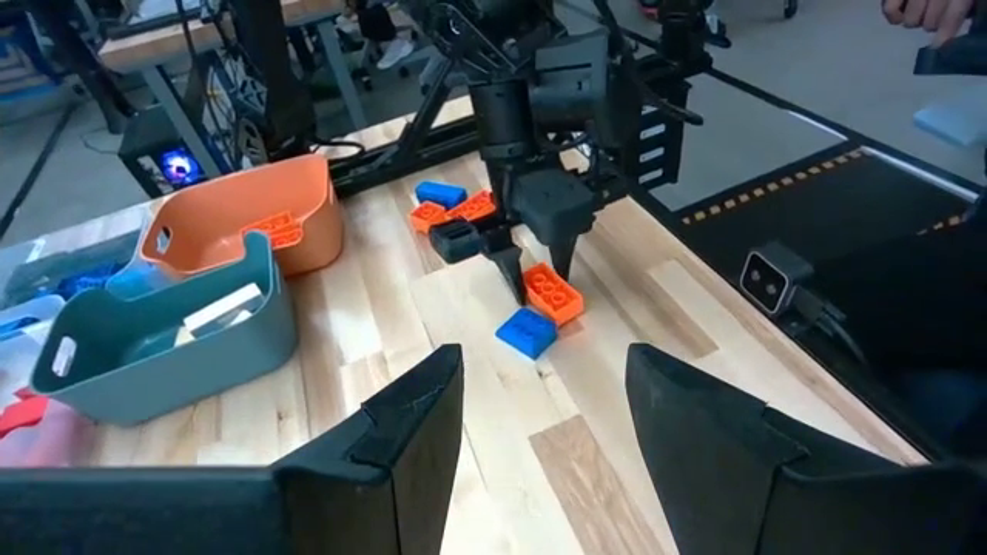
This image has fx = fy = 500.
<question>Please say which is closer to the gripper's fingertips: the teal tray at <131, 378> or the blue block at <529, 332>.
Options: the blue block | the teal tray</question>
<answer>the blue block</answer>
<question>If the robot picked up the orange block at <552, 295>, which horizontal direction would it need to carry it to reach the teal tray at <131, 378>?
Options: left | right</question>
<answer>left</answer>
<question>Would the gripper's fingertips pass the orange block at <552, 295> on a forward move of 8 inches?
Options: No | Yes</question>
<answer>No</answer>
